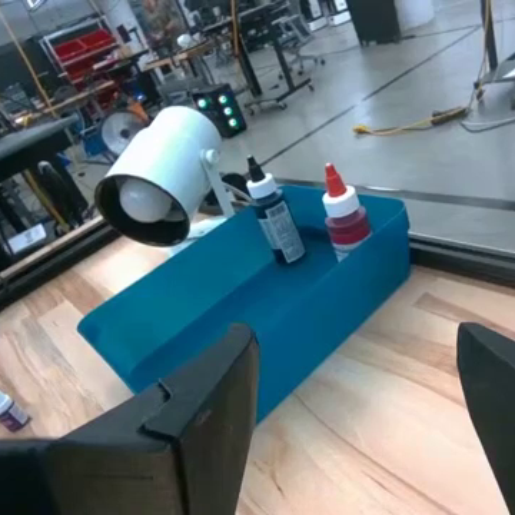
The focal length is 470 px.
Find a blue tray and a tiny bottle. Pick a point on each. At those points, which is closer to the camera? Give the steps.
Blue tray: pixel (305, 301), depth ~ 32.7 cm
Tiny bottle: pixel (273, 213), depth ~ 47.0 cm
Depths: 32.7 < 47.0
Closer: blue tray
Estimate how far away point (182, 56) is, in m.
4.26
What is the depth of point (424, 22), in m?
4.62
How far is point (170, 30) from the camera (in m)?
4.16
